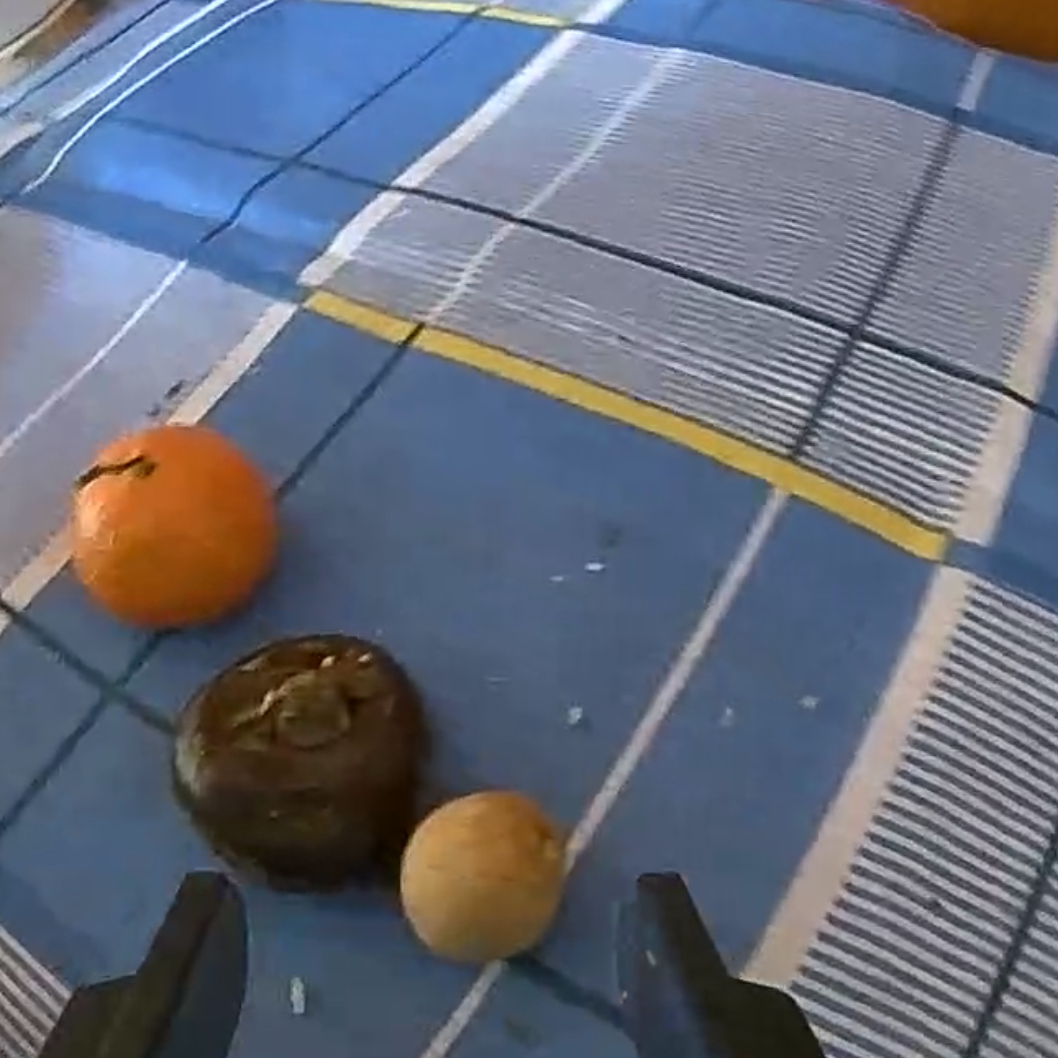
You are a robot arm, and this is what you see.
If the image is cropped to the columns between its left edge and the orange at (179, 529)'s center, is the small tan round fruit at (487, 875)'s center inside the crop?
No.

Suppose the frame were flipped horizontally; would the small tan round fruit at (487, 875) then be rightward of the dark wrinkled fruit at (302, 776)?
No.

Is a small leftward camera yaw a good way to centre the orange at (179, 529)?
Yes.

